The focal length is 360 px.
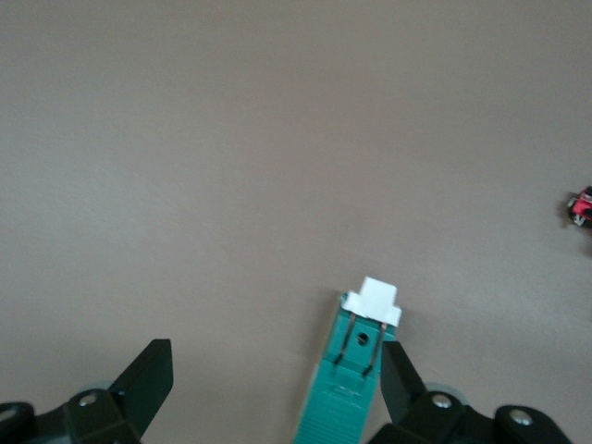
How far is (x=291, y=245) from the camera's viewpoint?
0.314 m

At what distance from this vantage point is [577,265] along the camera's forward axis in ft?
0.999

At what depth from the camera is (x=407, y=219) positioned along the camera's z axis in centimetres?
31.8

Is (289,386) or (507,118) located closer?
(289,386)

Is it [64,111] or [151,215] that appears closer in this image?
[151,215]

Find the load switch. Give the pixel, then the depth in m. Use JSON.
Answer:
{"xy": [356, 384], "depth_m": 0.254}

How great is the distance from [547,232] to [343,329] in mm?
208

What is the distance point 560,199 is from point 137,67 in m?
0.427

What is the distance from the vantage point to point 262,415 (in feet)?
0.914

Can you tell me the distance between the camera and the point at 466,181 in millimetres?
327

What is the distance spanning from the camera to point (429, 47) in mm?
365

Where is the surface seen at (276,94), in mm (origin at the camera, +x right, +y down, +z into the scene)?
(-23, -130, 354)

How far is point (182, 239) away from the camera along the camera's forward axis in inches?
12.50

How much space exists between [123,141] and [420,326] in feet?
1.048

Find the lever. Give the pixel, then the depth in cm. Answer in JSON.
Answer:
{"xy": [379, 300], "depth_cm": 24.8}

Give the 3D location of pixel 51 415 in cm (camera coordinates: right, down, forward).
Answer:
(-7.3, 5.6, 10.5)

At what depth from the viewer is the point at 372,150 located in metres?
0.336

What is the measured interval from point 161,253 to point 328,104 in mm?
210

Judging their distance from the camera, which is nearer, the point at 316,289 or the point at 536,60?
the point at 316,289
